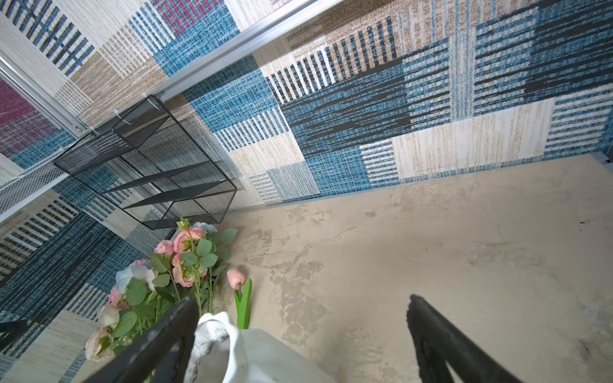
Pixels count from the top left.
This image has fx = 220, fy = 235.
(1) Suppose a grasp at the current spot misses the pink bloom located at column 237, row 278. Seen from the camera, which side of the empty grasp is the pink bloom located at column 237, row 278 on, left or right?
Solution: left
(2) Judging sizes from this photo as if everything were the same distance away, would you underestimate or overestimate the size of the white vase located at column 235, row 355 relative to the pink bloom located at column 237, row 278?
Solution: overestimate
